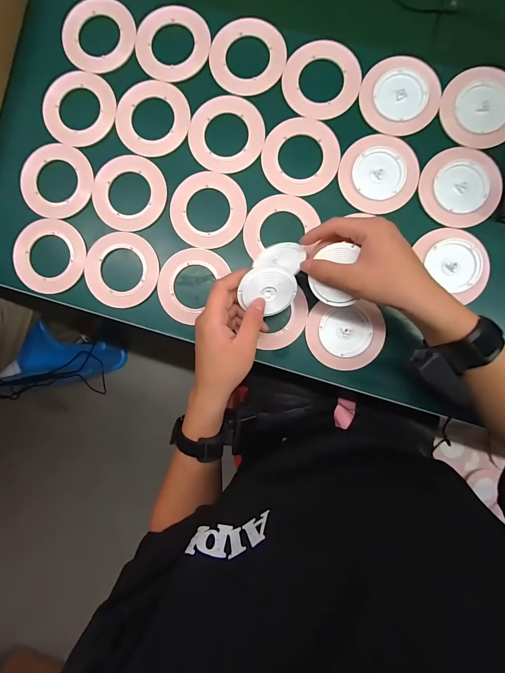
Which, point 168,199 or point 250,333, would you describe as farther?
point 168,199

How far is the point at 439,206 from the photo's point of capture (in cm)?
41.5

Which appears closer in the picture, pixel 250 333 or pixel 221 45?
pixel 250 333

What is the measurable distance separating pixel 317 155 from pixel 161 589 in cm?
49.5

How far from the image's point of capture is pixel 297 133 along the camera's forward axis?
41.9 centimetres

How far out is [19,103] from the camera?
44.6 centimetres

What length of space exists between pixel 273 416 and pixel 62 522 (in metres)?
1.222

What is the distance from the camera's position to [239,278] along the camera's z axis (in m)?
0.352

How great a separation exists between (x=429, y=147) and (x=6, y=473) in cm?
163.7

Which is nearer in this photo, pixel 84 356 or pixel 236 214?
pixel 236 214

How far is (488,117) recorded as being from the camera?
1.337 feet

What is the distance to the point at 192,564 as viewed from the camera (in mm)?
260

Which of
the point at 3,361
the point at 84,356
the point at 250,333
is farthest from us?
the point at 84,356

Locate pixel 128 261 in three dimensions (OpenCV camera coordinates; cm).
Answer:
(-17.1, -10.3, 43.2)

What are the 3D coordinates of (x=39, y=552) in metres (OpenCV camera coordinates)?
(-0.826, 0.838, 1.238)

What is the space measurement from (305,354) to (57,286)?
358 millimetres

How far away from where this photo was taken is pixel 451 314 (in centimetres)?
30.1

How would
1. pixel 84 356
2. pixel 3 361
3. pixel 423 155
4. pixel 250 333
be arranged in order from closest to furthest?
pixel 250 333 < pixel 423 155 < pixel 3 361 < pixel 84 356

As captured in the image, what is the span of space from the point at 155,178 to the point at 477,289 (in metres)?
0.447

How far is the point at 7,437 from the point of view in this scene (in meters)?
1.235

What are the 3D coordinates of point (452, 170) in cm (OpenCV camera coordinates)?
(25.7, -21.3, 41.1)

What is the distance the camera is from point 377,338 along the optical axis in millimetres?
421

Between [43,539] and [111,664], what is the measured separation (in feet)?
4.545
